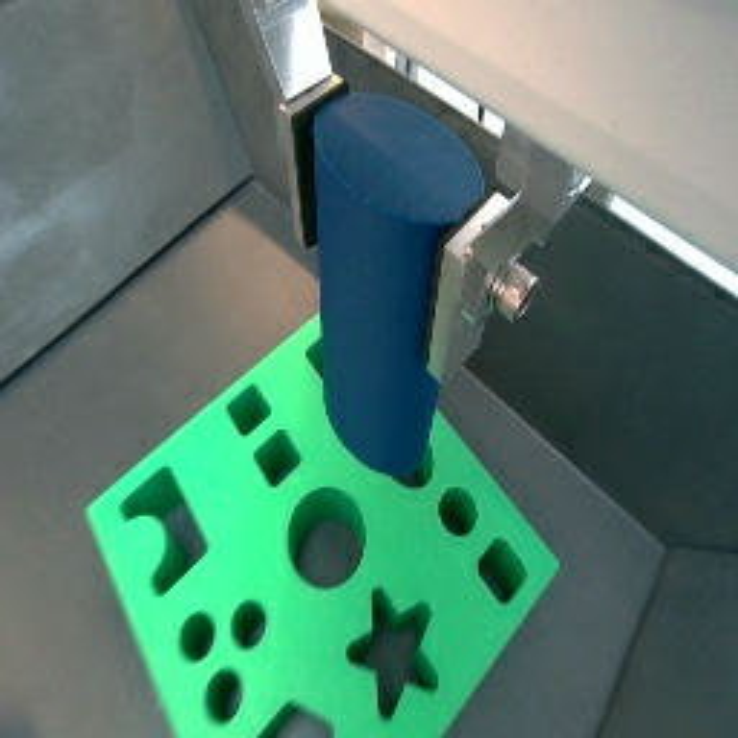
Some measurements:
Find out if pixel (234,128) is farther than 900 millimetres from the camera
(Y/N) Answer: N
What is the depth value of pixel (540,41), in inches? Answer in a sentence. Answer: In this image, the depth of pixel (540,41) is roughly 2.7 inches.
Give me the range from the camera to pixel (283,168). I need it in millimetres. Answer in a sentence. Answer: Measured from the camera, pixel (283,168) is 486 millimetres away.
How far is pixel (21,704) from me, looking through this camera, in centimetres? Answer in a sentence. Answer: Pixel (21,704) lies at roughly 30.2 centimetres from the camera.
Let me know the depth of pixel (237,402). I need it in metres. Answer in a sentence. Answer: In camera coordinates, pixel (237,402) has a depth of 0.352 metres.
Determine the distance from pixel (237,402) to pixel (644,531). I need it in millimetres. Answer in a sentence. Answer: In the real scene, pixel (237,402) and pixel (644,531) are separated by 333 millimetres, point to point.
